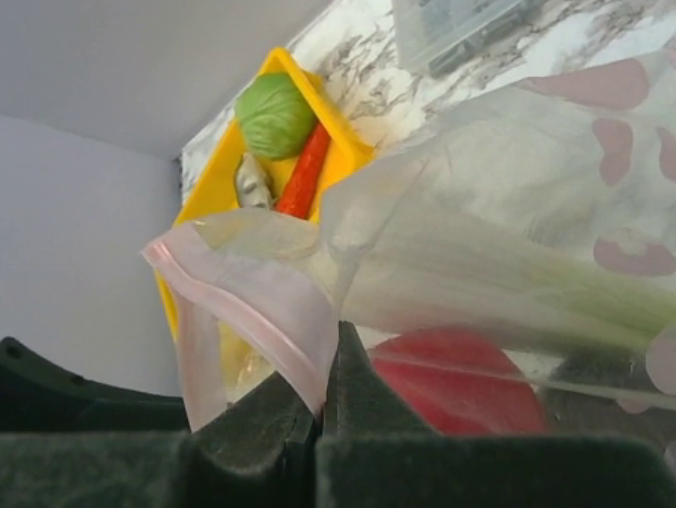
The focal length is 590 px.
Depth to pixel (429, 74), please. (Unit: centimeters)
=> Its depth is about 59.1 cm.
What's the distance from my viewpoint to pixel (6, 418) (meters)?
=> That's 0.265 m.
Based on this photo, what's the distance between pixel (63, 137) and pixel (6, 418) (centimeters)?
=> About 77.4 cm, straight-line.
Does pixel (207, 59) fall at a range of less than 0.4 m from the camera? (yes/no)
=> no
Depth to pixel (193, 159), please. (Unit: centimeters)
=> I'd estimate 97.2 cm.
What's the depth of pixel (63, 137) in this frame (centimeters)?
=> I'd say 93.9 cm.
